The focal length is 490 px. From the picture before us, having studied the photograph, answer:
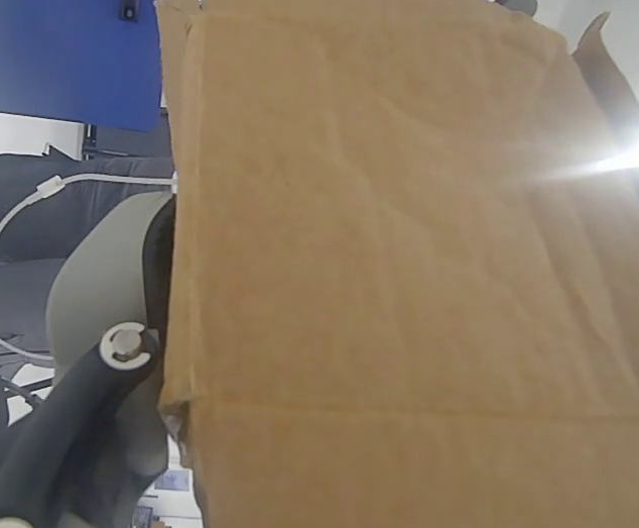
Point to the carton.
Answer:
(434, 315)

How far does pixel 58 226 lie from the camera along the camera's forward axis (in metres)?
0.800

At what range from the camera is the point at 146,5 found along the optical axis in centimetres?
52.7

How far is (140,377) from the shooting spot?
76mm

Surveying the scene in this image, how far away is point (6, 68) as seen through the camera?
1.510 feet

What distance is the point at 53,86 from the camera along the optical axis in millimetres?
503

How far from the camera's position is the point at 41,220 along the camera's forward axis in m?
0.792

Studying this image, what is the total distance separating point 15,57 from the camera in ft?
1.517
